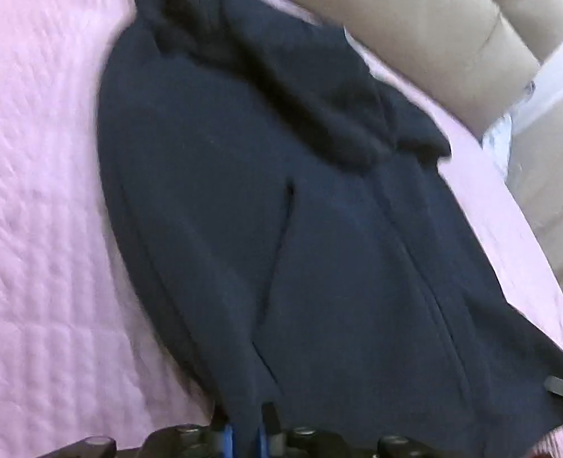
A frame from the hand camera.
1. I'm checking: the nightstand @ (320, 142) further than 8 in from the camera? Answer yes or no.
I don't see the nightstand anywhere in the frame.
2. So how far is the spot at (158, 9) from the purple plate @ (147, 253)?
This photo doesn't show any purple plate.
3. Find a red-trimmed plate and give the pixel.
This image doesn't seem to have a red-trimmed plate in it.
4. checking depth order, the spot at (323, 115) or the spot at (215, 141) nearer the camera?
The spot at (215, 141)
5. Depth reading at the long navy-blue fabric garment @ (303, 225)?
About 11.6 in
